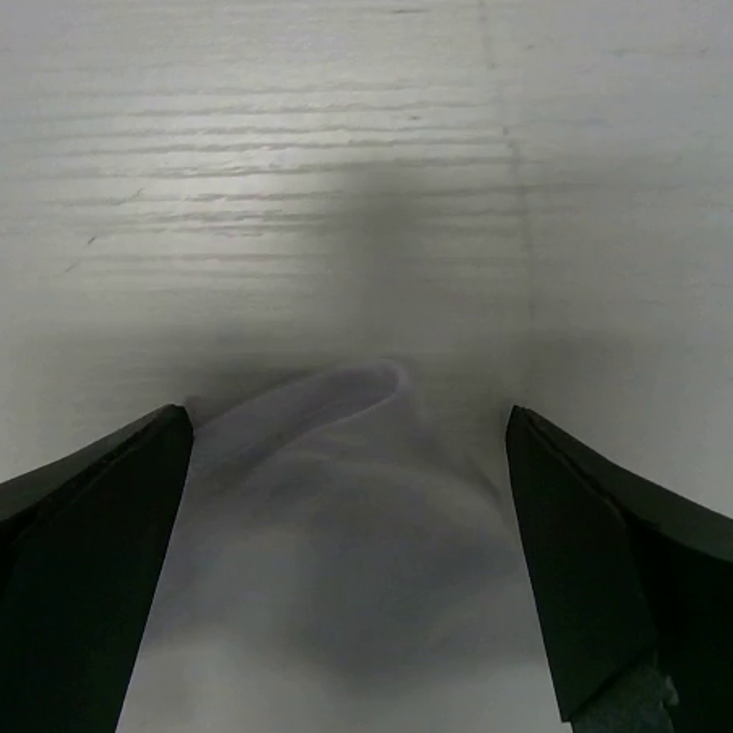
finger-to-white cloth @ column 346, row 591 gap: 48 millimetres
